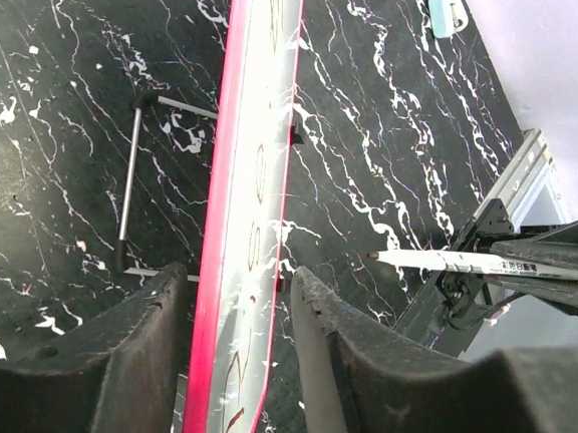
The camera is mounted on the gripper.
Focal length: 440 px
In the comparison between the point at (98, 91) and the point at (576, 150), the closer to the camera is the point at (98, 91).
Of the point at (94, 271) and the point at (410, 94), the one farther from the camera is the point at (410, 94).
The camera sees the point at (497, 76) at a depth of seventy-three centimetres.
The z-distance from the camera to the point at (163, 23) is thirty-eight centimetres.
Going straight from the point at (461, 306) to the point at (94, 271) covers forty-nine centimetres.
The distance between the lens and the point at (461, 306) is sixty-one centimetres.
